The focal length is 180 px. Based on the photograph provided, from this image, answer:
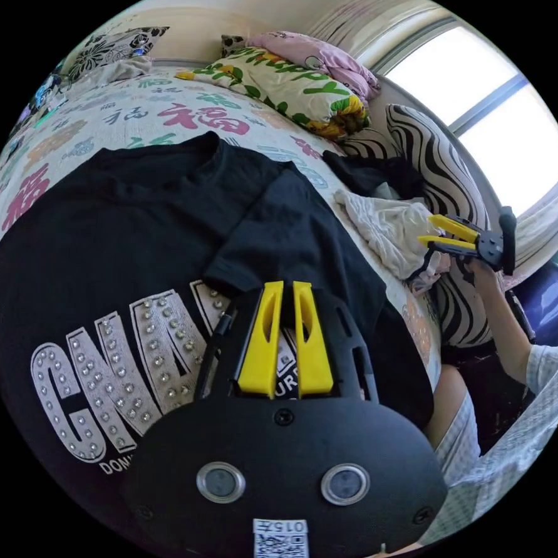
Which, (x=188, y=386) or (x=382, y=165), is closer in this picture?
(x=188, y=386)

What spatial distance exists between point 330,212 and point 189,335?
0.326 meters

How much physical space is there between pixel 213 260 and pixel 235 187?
14.7cm

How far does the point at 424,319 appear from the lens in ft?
1.472

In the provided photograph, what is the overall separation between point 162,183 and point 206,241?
117mm

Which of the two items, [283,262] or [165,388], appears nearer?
[165,388]

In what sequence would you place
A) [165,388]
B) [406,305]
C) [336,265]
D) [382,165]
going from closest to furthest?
[165,388] → [336,265] → [406,305] → [382,165]

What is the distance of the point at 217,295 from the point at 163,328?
68 millimetres

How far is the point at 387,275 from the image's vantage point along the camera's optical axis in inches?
16.39

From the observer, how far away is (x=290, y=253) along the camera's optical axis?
239 millimetres

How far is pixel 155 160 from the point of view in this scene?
201mm

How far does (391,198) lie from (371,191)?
86 millimetres

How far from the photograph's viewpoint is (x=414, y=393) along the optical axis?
25.4 centimetres

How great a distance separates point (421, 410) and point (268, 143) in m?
0.784

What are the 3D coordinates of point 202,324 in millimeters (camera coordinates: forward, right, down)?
(167, -78, 46)

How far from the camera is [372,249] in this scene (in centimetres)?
42.2

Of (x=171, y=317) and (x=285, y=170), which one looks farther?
(x=285, y=170)

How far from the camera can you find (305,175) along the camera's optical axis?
1.360 feet

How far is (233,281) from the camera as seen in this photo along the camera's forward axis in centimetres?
18.0

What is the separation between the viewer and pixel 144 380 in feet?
0.394

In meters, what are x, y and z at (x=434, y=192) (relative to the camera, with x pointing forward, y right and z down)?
(0.483, 0.621, -0.352)

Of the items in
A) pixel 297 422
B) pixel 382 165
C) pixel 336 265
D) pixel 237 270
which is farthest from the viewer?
pixel 382 165

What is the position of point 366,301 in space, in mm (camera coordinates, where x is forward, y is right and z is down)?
(283, 153, 40)
